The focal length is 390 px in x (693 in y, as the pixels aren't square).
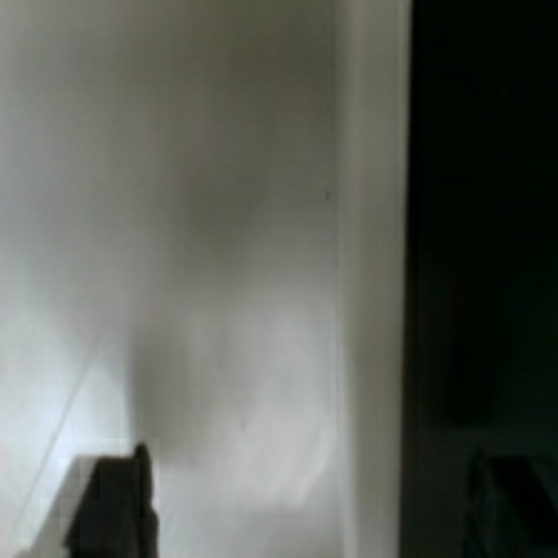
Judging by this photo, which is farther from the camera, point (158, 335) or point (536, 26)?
point (158, 335)

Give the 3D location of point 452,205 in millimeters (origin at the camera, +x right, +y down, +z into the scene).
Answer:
(32, -7, 74)

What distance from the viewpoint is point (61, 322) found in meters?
0.090

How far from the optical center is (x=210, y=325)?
0.090 m

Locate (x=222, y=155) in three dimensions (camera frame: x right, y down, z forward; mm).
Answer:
(-13, -14, 82)

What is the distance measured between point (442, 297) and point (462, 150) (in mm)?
16

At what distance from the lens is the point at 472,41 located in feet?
0.225

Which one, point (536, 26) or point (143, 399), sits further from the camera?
point (143, 399)

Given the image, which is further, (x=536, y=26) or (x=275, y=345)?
(x=275, y=345)

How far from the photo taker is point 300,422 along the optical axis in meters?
0.094

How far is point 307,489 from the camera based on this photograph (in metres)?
0.098

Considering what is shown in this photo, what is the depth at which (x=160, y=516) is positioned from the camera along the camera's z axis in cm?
10.0

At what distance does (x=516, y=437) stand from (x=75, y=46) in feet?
0.330

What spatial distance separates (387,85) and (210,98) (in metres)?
0.035

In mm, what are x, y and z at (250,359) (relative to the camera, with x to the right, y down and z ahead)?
(-8, 11, 91)

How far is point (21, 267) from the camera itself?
0.088 meters

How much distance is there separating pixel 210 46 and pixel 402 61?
0.037m

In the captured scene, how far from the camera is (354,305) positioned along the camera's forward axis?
7.8 cm

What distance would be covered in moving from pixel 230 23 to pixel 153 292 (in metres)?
0.037

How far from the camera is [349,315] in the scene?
0.079 metres

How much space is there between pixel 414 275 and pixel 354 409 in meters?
0.020
